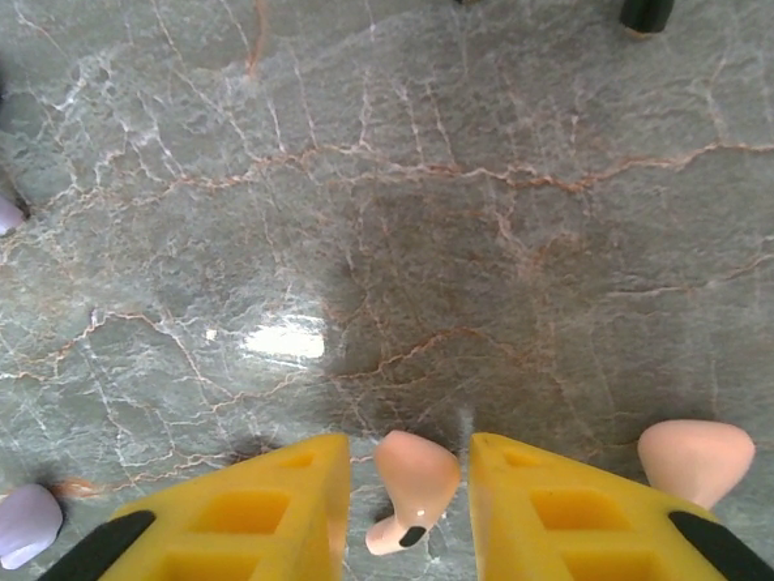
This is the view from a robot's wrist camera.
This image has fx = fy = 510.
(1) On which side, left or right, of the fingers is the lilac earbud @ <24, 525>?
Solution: left
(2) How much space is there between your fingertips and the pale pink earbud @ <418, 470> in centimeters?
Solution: 0.5
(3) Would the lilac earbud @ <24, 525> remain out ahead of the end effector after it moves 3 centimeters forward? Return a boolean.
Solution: false
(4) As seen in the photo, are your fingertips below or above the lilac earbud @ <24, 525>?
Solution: above
